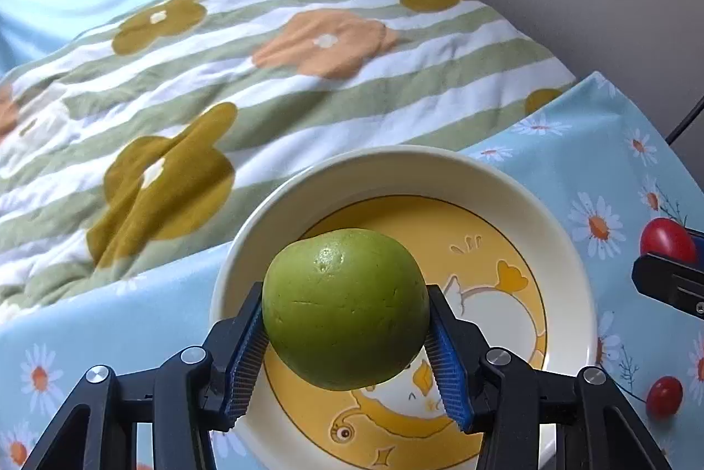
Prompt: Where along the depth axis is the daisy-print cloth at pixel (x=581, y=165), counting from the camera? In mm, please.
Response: 246 millimetres.

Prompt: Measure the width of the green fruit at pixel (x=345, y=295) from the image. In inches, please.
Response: 1.8 inches.

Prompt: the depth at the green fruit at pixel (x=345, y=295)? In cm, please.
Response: 8.3 centimetres.

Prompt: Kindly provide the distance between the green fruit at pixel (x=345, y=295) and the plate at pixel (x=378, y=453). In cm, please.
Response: 11.3 centimetres.

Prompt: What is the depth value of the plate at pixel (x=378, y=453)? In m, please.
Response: 0.134 metres.

